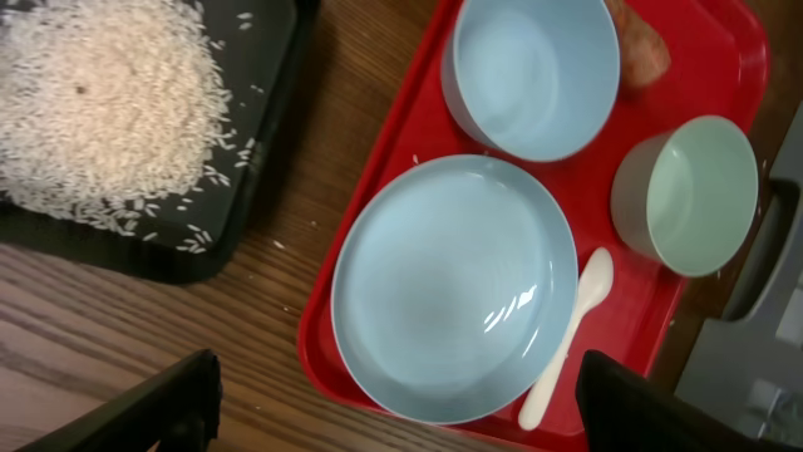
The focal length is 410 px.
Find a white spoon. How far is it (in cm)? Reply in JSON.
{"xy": [595, 284], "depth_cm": 32.8}
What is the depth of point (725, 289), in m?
0.395
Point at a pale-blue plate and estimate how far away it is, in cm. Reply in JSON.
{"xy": [456, 286], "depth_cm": 29.5}
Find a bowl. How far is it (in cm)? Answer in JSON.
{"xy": [531, 68], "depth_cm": 29.3}
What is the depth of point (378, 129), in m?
0.269
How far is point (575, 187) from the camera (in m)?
0.320
